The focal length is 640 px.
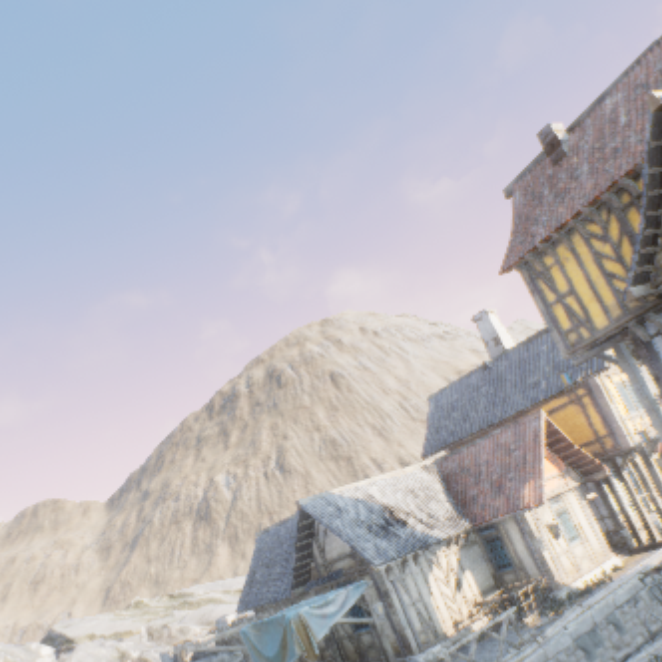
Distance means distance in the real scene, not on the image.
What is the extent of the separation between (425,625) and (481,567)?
3.91 m

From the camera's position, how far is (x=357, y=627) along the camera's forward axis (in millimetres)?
21275

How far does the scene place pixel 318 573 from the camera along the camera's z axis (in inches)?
906

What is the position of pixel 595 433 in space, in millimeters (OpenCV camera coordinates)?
(10410, 4300, 26049)

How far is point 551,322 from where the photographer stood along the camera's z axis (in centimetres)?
1864

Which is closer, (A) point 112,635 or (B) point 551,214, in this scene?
(B) point 551,214

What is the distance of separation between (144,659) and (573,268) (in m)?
25.8

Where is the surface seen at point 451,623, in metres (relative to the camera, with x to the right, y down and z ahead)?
(4.09, 10.06, 21.04)

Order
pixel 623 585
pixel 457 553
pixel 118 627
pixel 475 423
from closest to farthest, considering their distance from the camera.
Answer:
pixel 623 585
pixel 457 553
pixel 475 423
pixel 118 627

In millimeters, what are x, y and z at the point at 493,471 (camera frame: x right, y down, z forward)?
(6073, 5485, 24237)

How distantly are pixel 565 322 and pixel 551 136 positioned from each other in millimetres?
5456

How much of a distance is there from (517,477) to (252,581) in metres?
12.5

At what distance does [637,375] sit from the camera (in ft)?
58.2

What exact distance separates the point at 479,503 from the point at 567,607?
4776 mm

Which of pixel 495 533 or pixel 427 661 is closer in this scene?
pixel 427 661

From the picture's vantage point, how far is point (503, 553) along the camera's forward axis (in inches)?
904

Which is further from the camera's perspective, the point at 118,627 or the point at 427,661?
the point at 118,627

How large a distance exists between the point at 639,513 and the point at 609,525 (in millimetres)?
1320

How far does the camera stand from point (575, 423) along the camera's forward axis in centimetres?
2666

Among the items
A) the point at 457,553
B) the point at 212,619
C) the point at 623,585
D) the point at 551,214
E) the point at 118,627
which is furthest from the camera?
the point at 118,627

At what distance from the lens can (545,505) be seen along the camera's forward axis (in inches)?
921

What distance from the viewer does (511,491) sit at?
899 inches

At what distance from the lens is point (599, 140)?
59.8 ft
